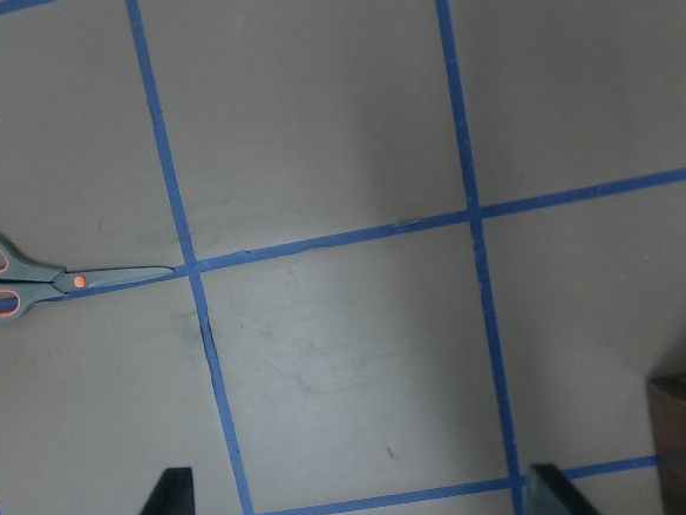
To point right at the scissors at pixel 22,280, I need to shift twenty-seven centimetres to the left and three centimetres up.
